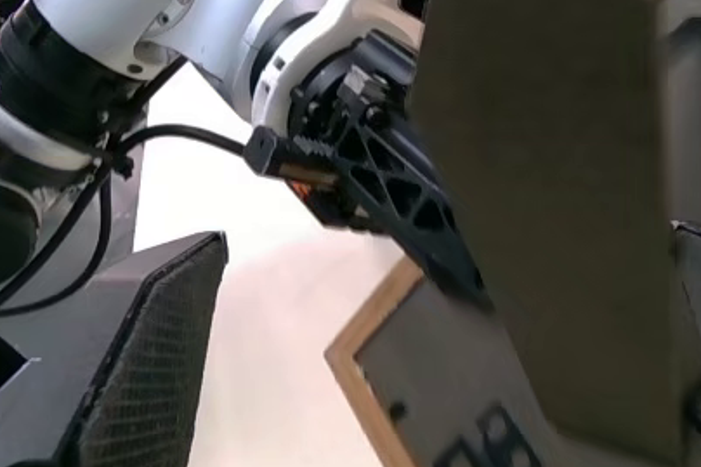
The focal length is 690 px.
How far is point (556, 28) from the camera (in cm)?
9.4
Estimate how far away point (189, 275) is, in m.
0.086
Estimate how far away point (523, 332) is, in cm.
14.7
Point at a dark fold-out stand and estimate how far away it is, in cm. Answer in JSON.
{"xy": [547, 186], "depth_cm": 11.0}
